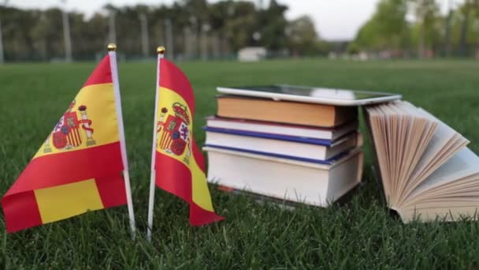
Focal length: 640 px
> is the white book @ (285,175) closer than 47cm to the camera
no
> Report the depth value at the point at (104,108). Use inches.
28.1in
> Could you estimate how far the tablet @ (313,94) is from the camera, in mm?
909mm
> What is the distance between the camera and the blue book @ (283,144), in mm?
869mm
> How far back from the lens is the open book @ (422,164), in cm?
80.2cm
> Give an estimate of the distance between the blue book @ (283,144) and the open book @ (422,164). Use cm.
18.5cm
